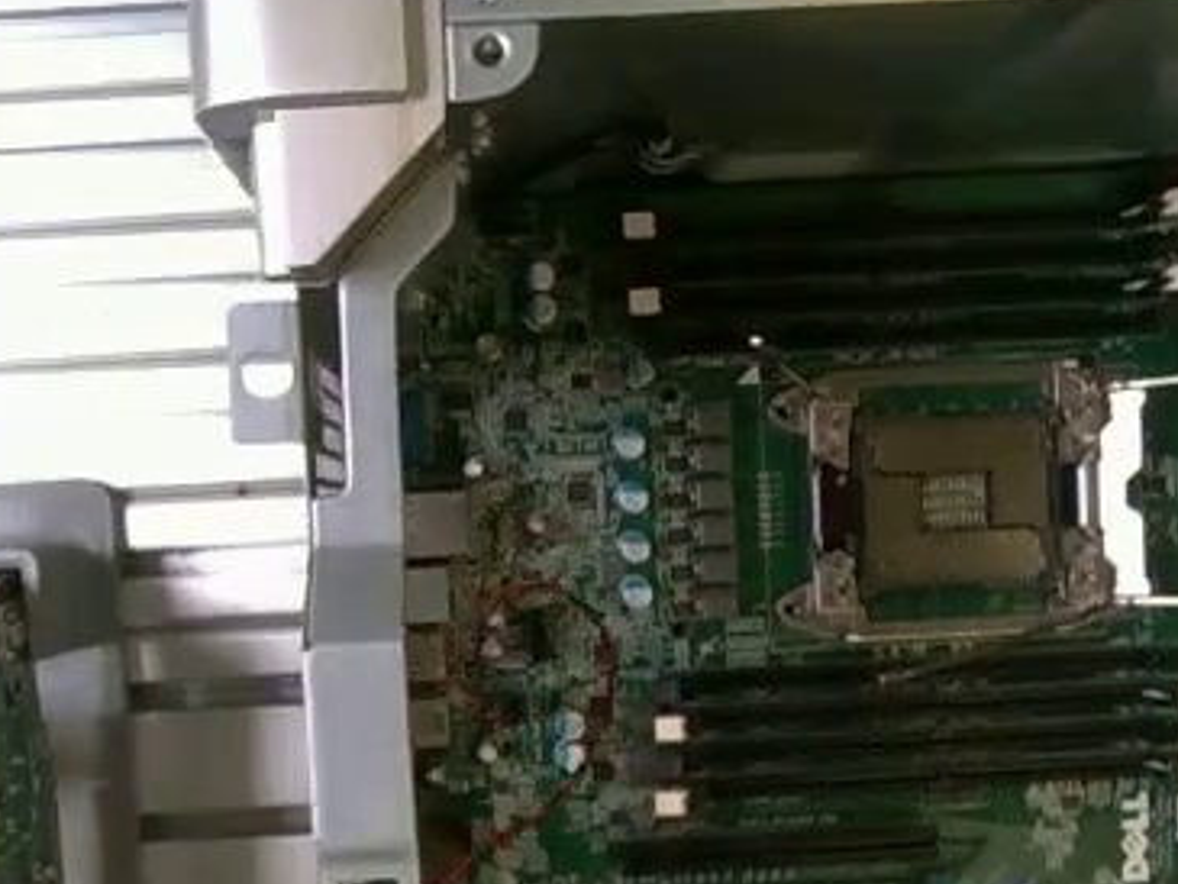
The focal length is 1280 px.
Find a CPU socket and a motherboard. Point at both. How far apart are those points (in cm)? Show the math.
CPU socket: at (947, 469), depth ≈ 35.5 cm
Motherboard: at (927, 575), depth ≈ 35.5 cm
Gap in the image plane ≈ 3.0 cm
Depth gap = 35.5 - 35.5 = 0.0 cm
Distance = √(gap in the image plane² + depth gap²) = √(3.0² + 0.0²) = 3.0 cm
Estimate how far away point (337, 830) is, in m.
0.208
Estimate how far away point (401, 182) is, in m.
0.209
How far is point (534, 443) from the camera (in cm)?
35.6
